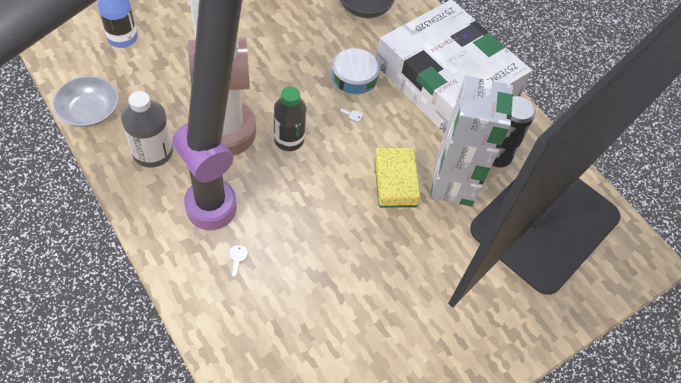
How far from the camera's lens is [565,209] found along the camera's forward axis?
3.789 feet

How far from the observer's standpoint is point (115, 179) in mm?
1127

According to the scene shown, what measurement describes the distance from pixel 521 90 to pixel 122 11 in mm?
716

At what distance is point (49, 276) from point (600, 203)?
4.705 ft

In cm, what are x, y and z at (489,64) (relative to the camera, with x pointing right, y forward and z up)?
(25.9, 122.6, 22.2)

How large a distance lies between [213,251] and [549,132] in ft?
2.038

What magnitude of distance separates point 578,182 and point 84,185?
56.66 inches

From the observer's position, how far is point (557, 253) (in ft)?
3.642

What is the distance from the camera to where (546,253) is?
1109 mm

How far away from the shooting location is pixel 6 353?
5.841 ft

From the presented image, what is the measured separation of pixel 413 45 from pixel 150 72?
468 millimetres

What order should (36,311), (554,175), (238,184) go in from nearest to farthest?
(554,175), (238,184), (36,311)

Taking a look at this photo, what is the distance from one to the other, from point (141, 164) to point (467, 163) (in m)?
0.520

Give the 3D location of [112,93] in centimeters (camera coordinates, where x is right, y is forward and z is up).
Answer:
(-38.6, 119.2, 16.6)

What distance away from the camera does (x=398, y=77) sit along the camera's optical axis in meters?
1.255

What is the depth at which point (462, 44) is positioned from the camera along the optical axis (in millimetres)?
1246

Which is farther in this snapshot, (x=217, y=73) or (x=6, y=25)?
(x=217, y=73)

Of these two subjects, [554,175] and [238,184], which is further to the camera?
[238,184]

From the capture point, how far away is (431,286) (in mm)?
1074

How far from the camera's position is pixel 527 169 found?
2.068ft

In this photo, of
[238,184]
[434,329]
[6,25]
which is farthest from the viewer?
[238,184]

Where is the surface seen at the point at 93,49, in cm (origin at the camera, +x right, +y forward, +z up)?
(-44.4, 126.5, 25.5)

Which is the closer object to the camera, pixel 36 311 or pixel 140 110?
pixel 140 110
